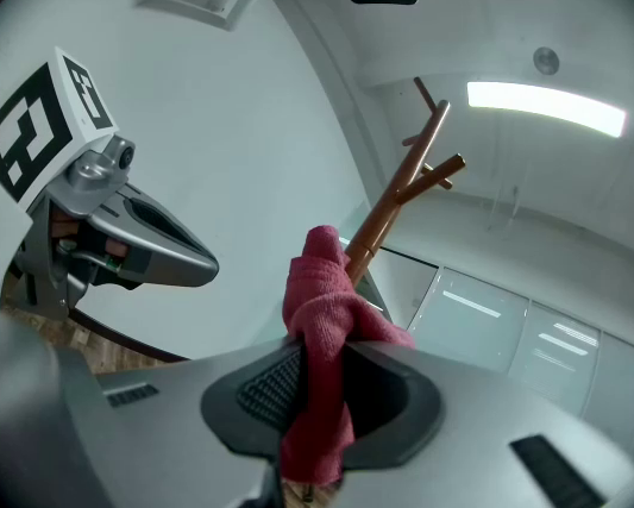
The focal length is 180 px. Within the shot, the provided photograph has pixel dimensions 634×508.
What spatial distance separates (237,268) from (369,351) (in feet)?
3.744

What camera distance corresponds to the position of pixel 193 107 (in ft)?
1.922

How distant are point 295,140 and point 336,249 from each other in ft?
3.756

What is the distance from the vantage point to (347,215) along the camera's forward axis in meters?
1.578

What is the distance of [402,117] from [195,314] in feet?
8.176

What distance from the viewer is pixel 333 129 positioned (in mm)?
1151

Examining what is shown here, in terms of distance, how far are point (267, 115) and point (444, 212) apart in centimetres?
221.8

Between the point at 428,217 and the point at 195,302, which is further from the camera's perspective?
the point at 428,217

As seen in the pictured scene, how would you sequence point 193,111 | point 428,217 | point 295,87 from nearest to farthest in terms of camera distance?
point 193,111, point 295,87, point 428,217

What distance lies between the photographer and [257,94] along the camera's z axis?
74.0 cm

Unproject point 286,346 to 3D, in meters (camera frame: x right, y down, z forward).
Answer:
(-0.017, 0.051, 0.092)

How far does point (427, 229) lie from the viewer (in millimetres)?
1984

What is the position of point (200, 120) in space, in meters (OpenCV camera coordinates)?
(-0.554, -0.618, 0.636)

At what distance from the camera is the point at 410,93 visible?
1.146m

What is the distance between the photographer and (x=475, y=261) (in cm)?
151.6

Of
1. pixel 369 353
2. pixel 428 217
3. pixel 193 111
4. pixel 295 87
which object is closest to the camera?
pixel 369 353

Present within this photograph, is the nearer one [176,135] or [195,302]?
[176,135]

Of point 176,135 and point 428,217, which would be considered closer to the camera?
point 176,135

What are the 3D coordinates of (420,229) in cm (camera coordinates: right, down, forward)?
(130.6, -31.3, 204.1)

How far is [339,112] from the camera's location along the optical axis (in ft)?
3.820

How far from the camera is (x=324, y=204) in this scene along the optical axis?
1.357 meters

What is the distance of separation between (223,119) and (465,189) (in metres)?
2.457

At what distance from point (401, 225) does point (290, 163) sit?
1.757 m
